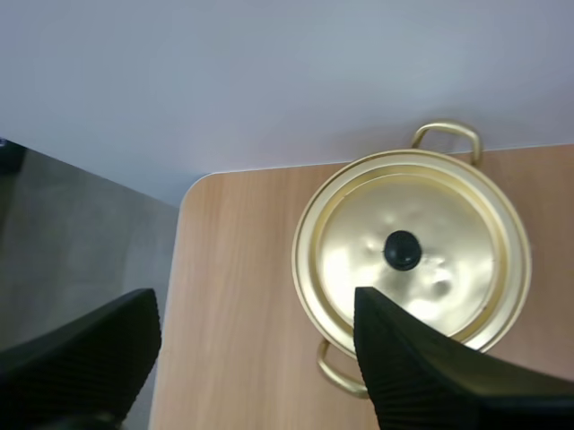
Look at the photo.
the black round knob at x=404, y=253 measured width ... 2.7 cm.
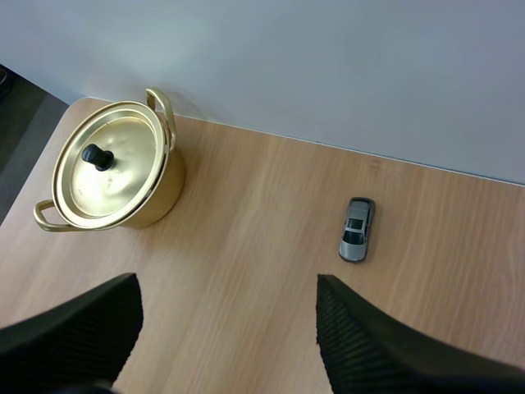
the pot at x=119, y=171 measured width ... 16.6 cm.
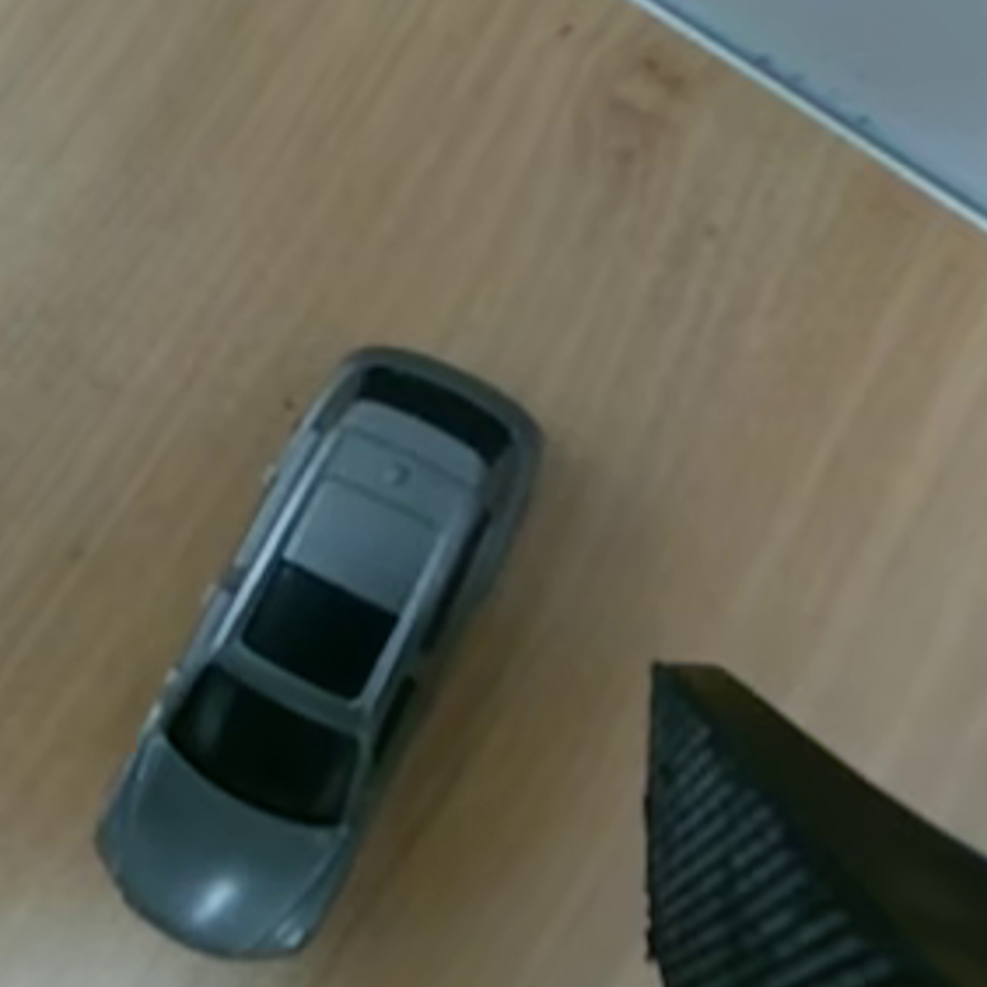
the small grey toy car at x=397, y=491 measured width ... 2.5 cm.
